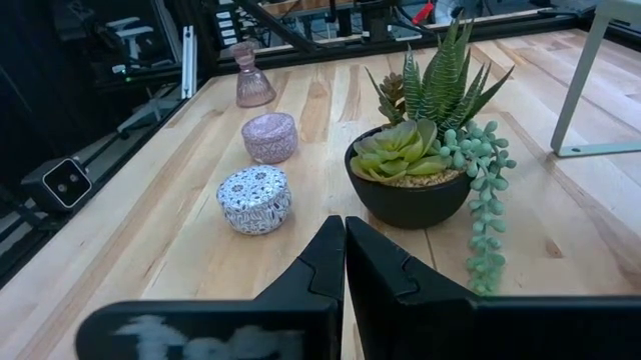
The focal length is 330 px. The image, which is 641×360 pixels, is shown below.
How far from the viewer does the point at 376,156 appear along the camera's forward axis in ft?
0.755

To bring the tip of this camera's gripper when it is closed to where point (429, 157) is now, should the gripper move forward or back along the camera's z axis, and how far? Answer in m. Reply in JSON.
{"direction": "forward", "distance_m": 0.114}

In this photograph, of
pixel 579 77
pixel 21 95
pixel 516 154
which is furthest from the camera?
pixel 21 95

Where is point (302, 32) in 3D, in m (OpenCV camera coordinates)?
(-0.033, -0.302, 0.669)

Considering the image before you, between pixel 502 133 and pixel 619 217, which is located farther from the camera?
pixel 502 133

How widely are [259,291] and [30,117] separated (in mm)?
2581

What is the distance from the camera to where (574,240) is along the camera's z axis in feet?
0.762

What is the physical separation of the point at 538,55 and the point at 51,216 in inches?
27.73

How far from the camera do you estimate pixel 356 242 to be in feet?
0.286

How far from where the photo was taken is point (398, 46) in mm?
637

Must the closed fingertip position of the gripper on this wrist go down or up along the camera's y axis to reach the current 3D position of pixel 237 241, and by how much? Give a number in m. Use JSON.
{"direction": "down", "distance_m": 0.036}

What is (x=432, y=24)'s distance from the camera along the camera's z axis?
68.7 cm

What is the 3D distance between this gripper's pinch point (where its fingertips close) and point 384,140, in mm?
142

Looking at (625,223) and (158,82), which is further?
(158,82)

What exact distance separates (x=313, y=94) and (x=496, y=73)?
27.9cm

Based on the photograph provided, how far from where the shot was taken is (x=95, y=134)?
8.023ft

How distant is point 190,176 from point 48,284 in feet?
0.538

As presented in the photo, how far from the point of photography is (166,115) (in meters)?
0.566

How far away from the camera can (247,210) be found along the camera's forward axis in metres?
0.263

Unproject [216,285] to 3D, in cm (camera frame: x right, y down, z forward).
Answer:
(-7.8, 8.2, 24.9)

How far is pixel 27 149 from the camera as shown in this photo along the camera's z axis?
2.035m

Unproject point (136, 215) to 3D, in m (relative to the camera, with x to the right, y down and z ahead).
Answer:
(-0.190, 0.038, 0.337)

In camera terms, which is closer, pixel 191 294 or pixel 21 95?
pixel 191 294

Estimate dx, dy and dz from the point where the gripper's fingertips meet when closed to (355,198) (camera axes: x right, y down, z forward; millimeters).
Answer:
(23, 0, 199)

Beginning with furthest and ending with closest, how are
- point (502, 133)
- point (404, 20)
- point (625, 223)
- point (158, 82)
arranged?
point (158, 82), point (404, 20), point (502, 133), point (625, 223)

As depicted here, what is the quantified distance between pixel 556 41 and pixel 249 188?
1.951 ft

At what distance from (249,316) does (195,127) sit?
1.663ft
